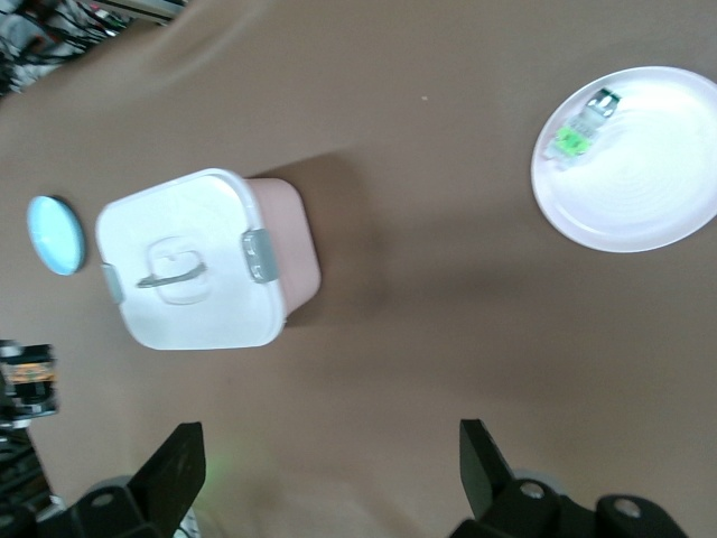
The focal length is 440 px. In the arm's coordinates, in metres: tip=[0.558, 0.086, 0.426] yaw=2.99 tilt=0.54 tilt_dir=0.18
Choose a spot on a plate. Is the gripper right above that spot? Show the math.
Plate: pixel (639, 193)
Spot straight below the gripper: (523, 230)
Gap right in the image ≈ 0.114 m
Gap up in the image ≈ 0.051 m
Image right, in the arm's axes = (cos(yaw), sin(yaw)) = (cos(2.99), sin(2.99)) = (-0.989, 0.151)
Image up, in the arm's axes = (-sin(yaw), cos(yaw)) = (-0.151, -0.989)
Move = gap right × image right + gap up × image up = 0.114 × (-0.989, 0.151) + 0.051 × (-0.151, -0.989) = (-0.120, -0.033) m
Goal = tip + move = (0.558, 0.086) + (-0.120, -0.033) = (0.438, 0.053) m
Length of the move = √((-0.120)² + (-0.033)²) = 0.124 m
Lined up (within 0.02 m)? 0.124 ≥ 0.02, so no
